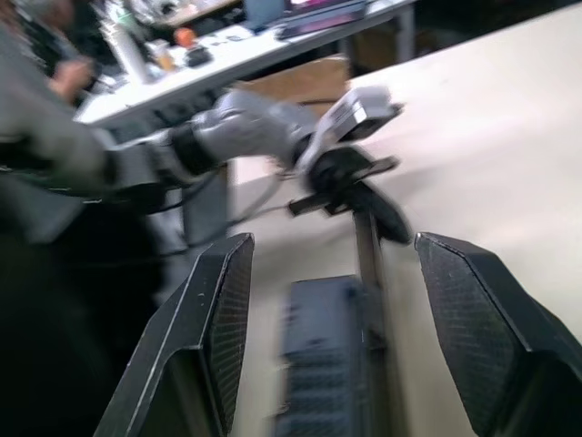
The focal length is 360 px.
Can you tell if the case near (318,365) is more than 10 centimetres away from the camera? yes
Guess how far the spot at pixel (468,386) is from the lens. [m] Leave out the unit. 0.074
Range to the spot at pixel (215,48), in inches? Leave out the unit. 49.3
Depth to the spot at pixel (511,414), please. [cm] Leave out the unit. 6.3
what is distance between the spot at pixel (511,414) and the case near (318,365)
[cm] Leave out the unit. 12.7
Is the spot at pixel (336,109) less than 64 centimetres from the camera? yes
